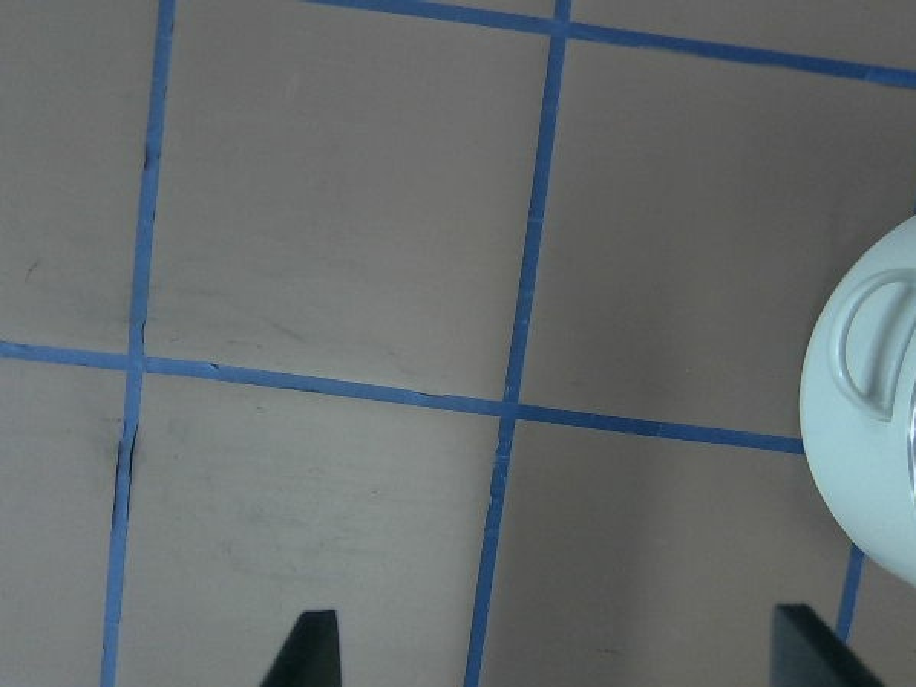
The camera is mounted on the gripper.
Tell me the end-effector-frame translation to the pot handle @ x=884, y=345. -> 182 mm to the right, 49 mm up and 197 mm forward
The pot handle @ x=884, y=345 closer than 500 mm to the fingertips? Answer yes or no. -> Yes
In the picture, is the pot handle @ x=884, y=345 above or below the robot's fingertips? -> Above
